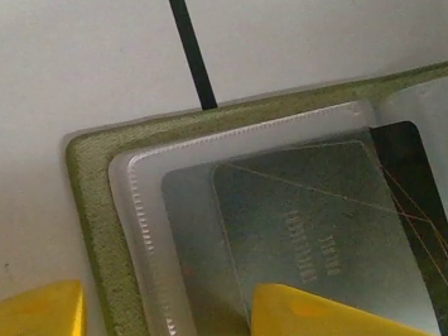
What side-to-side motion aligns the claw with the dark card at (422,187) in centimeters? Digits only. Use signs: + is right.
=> 5.9
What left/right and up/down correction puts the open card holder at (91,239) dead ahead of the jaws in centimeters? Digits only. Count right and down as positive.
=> [-1.4, -0.9]
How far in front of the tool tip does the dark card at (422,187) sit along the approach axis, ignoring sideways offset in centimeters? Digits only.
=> 2.7
